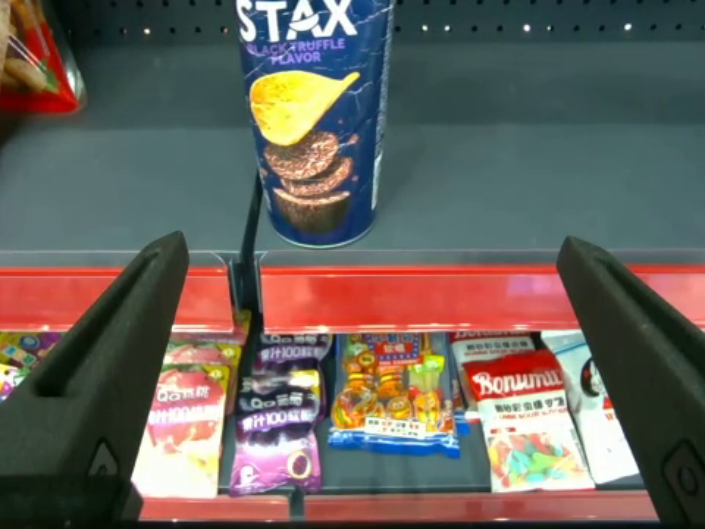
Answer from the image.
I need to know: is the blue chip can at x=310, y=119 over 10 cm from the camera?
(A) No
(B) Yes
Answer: B
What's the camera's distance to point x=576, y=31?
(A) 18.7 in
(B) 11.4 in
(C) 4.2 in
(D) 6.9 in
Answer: A
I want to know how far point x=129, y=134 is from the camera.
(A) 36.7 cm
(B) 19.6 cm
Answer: A
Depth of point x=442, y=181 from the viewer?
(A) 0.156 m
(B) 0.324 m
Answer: B
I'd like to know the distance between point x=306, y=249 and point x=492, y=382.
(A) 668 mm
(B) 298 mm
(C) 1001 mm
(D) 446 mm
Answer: D
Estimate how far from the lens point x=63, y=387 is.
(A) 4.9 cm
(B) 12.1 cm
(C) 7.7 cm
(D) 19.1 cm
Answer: C
